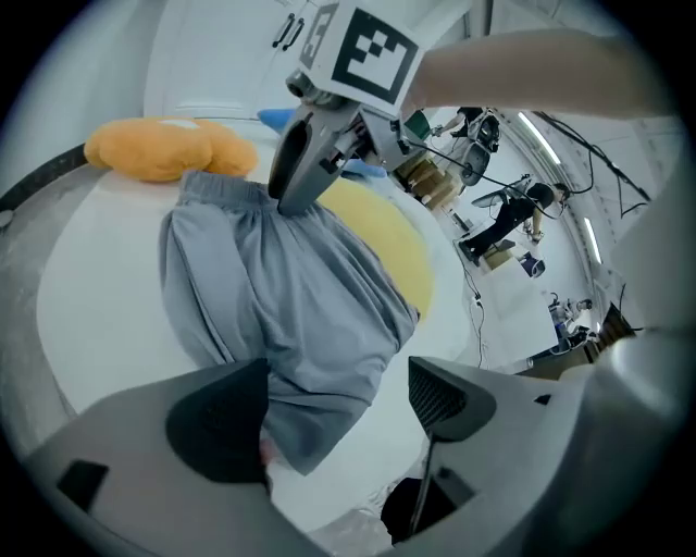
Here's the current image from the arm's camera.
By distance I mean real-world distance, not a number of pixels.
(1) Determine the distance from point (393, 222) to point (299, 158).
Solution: Looks like 251 mm.
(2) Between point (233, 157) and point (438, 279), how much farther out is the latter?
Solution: About 182 mm further away.
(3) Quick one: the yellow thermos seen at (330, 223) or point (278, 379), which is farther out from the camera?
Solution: I don't see any yellow thermos in this image.
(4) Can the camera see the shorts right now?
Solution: yes
